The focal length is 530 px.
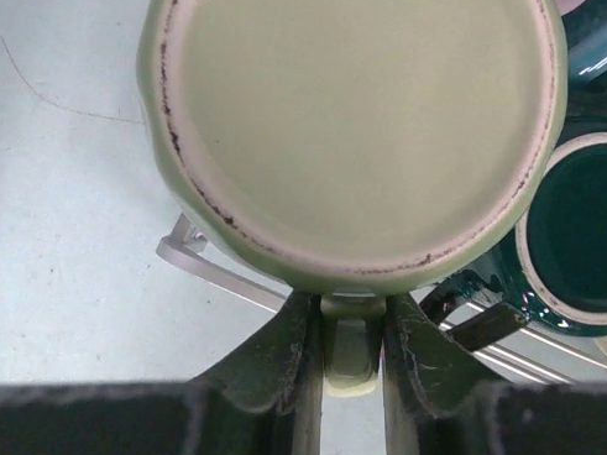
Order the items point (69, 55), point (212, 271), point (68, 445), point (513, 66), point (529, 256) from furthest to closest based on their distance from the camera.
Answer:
point (69, 55) > point (212, 271) > point (529, 256) > point (513, 66) > point (68, 445)

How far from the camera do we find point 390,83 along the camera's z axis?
93mm

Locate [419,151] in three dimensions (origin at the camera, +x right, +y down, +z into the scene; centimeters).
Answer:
(2.1, -1.4, 9.5)

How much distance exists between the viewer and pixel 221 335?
0.30 metres

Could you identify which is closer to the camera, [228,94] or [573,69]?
[228,94]

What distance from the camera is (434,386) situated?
0.07 metres

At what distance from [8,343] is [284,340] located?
0.26 m

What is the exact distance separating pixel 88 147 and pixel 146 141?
3.0 cm

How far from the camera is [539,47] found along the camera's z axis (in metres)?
0.09

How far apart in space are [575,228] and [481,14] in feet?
0.38

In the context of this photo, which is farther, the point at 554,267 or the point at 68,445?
the point at 554,267

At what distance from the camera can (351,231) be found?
97 mm

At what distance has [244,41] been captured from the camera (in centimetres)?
9.3

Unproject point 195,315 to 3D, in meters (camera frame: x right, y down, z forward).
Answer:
(-0.058, 0.049, 0.304)

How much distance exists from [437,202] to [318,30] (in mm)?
37

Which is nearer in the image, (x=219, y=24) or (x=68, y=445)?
(x=68, y=445)

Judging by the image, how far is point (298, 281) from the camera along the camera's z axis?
0.331 ft

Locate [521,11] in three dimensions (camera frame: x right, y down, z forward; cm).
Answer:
(3.9, -3.9, 9.1)

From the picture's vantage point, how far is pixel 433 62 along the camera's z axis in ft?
0.30

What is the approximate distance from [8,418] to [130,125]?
283 mm

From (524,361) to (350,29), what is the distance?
276mm

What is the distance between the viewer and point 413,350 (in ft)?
0.29

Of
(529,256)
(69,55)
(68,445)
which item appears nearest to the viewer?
(68,445)
